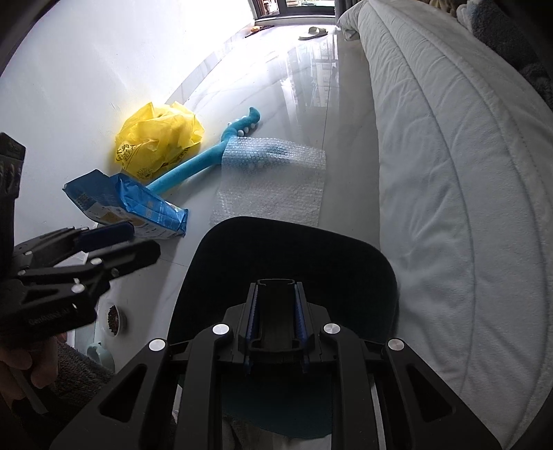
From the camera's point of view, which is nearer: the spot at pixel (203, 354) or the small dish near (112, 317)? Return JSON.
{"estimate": "spot at pixel (203, 354)"}
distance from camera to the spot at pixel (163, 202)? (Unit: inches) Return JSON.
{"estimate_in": 19.6}
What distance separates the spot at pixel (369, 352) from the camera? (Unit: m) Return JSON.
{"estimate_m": 0.069}
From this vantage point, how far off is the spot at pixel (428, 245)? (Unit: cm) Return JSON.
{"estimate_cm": 14.3}
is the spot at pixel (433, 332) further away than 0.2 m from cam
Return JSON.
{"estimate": false}
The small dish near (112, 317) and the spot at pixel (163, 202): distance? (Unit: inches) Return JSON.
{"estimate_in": 17.7}
